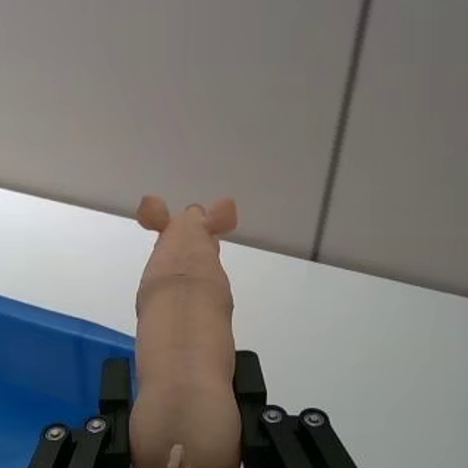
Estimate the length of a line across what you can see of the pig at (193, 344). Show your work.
True size ≈ 2.7 cm
Edge pixels: (137, 344), (234, 344)
Size in the image = 234 - 137 = 97 px
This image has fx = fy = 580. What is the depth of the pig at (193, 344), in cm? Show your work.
Depth = focal length * true size / size in the image = 580 * 2.7 / 97 = 16.1 cm
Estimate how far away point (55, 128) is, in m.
0.575
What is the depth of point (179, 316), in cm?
16.2
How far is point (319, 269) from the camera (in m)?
0.520
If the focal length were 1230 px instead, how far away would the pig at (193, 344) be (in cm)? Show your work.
Depth = focal length * true size / size in the image = 1230 * 2.7 / 97 = 34.2 cm
